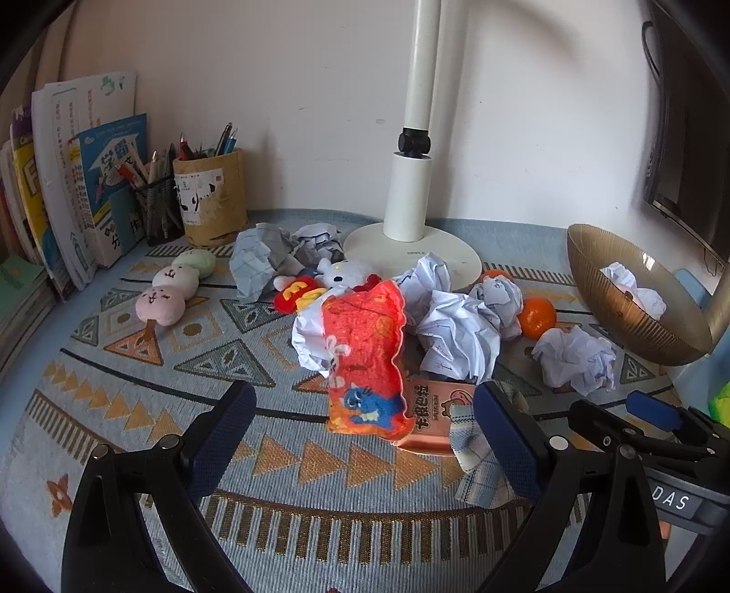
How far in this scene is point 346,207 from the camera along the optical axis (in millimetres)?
388

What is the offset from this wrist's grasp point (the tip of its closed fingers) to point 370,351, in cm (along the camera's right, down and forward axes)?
(0.4, -1.1, 1.1)

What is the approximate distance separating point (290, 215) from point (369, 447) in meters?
0.34

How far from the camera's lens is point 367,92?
28.4 centimetres

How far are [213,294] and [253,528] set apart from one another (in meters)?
0.22

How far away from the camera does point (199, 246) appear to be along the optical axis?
0.33m

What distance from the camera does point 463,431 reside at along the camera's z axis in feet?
0.41

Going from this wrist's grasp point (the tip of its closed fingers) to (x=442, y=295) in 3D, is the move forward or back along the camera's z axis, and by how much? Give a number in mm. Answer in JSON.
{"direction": "forward", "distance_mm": 33}

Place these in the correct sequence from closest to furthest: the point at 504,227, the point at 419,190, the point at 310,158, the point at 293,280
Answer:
the point at 293,280 < the point at 419,190 < the point at 310,158 < the point at 504,227

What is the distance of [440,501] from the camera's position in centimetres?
12.4

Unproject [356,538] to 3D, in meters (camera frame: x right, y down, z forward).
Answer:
(-0.003, 0.120, 0.106)

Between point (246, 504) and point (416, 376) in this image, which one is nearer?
point (246, 504)

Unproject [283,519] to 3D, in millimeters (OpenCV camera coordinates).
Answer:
(-41, 114, 111)

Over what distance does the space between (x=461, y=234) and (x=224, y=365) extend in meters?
0.35

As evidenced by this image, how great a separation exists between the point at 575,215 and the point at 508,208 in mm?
137

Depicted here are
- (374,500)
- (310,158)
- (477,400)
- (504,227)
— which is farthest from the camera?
(504,227)

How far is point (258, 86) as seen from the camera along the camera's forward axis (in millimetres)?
276

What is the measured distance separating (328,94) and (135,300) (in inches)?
13.54

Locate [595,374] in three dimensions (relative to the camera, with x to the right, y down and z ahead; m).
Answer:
(0.176, 0.053, 0.152)

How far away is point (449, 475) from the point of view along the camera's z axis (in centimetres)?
13.6

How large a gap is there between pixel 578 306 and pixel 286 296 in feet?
1.10

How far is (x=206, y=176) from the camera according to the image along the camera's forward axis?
273mm

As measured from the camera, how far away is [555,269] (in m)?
0.34

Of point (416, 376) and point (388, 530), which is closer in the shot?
point (388, 530)

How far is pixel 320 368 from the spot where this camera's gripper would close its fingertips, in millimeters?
44

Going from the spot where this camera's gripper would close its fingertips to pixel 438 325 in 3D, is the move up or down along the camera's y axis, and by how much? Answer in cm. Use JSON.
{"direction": "up", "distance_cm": 2.2}

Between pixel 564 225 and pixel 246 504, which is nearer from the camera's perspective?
pixel 246 504
